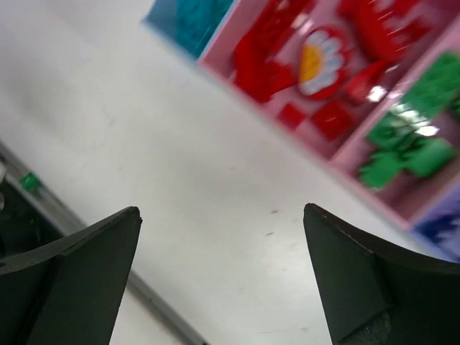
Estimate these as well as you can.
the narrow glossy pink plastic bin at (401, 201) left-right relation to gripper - right
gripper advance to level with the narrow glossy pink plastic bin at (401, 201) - 0.066 meters
